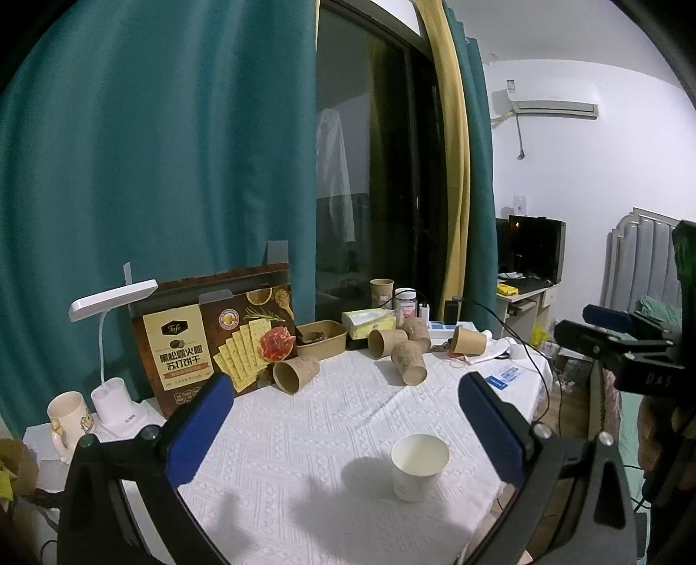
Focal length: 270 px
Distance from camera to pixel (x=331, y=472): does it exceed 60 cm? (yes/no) No
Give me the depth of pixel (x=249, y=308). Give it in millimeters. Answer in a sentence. The camera sees pixel (x=249, y=308) at a depth of 496 mm.
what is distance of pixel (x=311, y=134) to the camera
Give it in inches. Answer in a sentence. The camera is separated from pixel (x=311, y=134) by 21.1 in.
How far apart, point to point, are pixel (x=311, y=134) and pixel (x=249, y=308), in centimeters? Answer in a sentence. A string stretched from pixel (x=311, y=134) to pixel (x=249, y=308) would measure 41.5 cm.
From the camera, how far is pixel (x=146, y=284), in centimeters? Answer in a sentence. Pixel (x=146, y=284) is at a depth of 31.5 cm.
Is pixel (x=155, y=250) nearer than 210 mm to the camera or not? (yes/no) No
